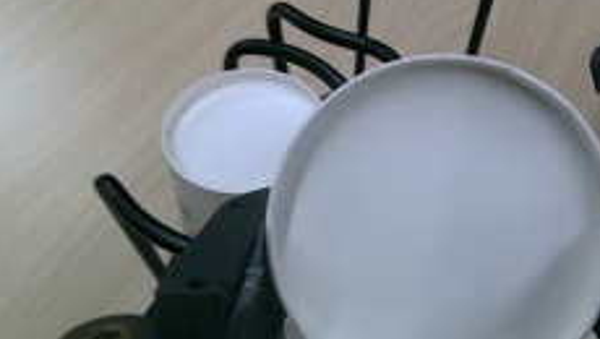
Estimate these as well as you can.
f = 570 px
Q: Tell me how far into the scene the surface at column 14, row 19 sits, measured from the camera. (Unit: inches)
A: It's 17.3 in away.
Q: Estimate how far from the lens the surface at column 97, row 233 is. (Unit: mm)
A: Close to 325 mm.
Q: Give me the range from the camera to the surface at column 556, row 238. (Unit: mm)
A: I'd estimate 71 mm.
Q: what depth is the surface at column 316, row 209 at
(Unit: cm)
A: Close to 8.2 cm.
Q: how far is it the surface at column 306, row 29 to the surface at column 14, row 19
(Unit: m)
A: The distance is about 0.298 m.
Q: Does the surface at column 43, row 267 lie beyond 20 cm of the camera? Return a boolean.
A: true
